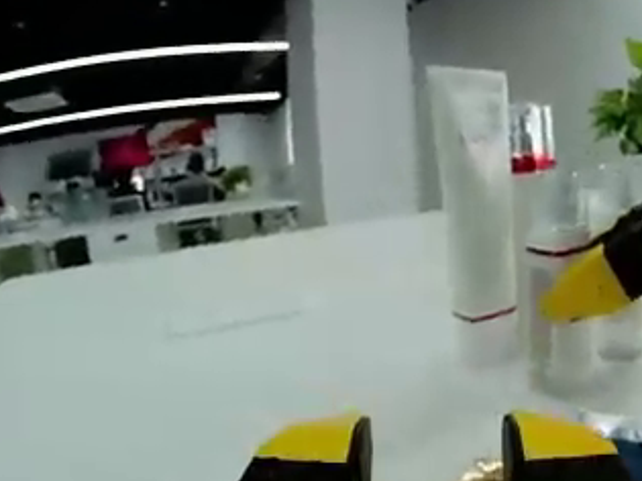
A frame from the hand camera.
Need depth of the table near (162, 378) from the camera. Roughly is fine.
28 centimeters

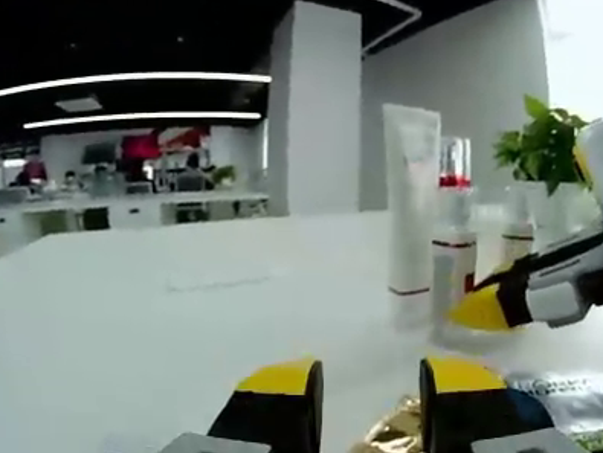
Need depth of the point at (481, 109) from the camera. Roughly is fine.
221 centimeters

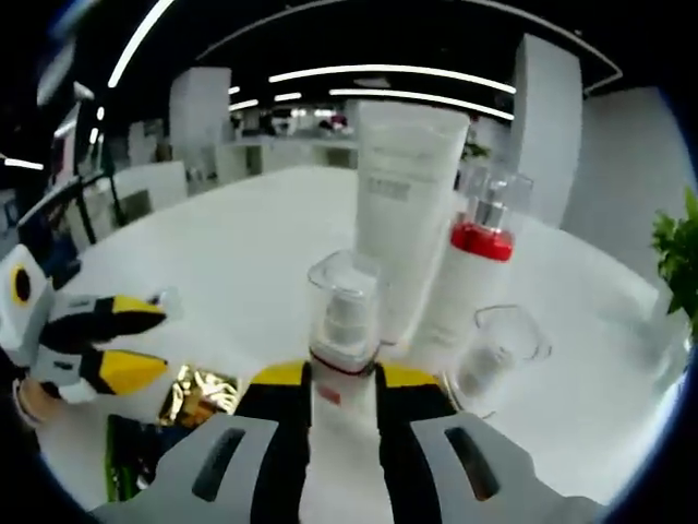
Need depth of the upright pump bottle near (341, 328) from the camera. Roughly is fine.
9 centimeters

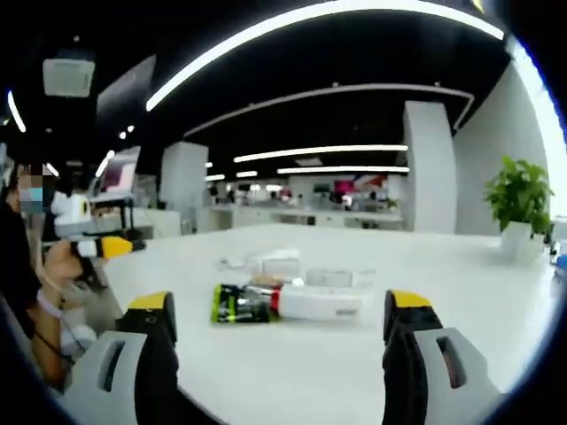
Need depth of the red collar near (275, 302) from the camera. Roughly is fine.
24 centimeters

